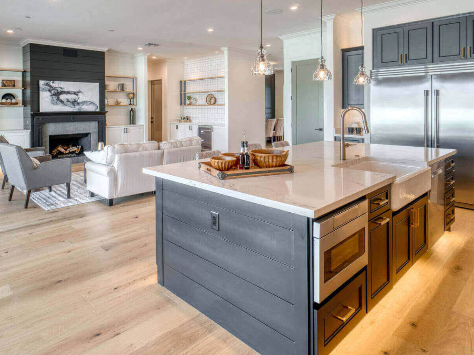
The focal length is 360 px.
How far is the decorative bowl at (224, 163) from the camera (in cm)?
219.5
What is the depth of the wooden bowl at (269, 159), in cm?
228.7
